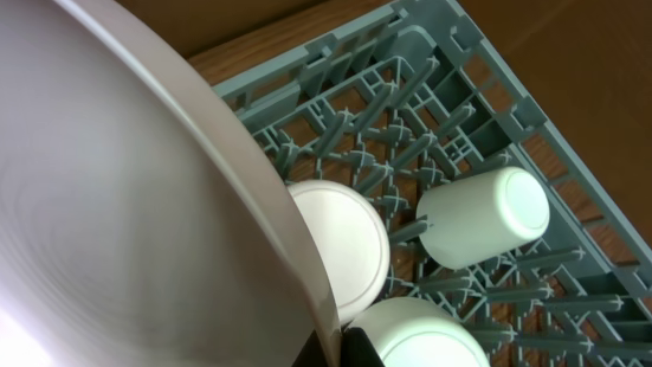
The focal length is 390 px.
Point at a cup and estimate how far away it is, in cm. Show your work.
Pixel: (490, 214)
Edges: (420, 237), (546, 195)
Size in pixels = √((546 - 420)² + (237 - 195)²) = 133 px
True size ≈ 10.0 cm
Distance from the camera = focal length × true size / size in pixels = 390 × 10.0 / 133 = 29.3 cm
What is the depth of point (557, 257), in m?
0.361
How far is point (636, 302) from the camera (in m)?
0.370
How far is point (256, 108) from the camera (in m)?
0.308
